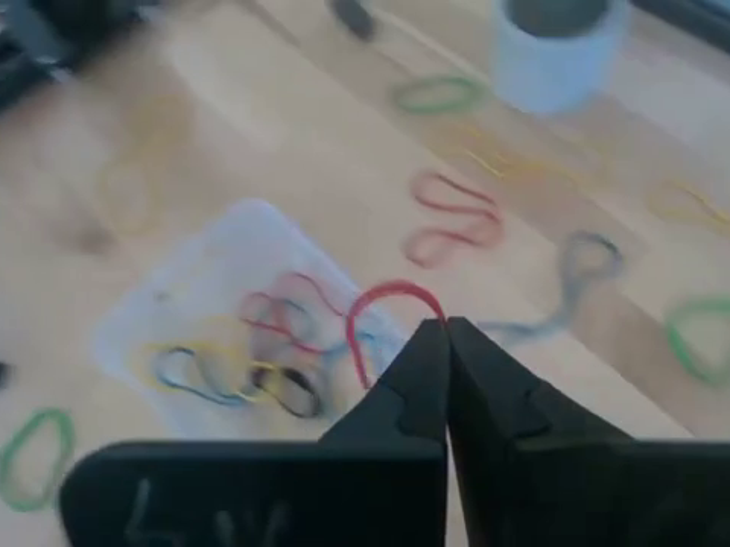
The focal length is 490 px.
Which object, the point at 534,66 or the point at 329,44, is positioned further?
the point at 329,44

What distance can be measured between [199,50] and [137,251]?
21.7 cm

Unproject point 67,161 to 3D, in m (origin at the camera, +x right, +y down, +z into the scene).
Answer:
(-0.269, -0.101, 0.461)

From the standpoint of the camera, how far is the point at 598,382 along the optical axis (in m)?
0.324

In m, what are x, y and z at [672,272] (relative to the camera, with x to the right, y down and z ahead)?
(0.222, -0.001, 0.344)

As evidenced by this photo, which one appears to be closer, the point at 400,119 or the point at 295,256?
the point at 295,256

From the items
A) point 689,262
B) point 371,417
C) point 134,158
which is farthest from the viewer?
point 134,158

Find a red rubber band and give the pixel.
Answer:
(390, 310)

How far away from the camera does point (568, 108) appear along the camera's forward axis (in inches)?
16.02

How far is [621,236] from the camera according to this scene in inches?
14.20

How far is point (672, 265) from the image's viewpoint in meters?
0.346

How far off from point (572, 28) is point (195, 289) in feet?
1.135

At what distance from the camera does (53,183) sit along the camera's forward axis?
1.488ft

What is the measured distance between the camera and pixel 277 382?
1.148 ft

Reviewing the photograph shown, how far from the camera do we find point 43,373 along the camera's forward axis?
0.383 m

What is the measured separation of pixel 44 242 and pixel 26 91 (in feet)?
0.583

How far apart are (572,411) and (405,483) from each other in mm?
43

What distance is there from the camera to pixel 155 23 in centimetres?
51.7
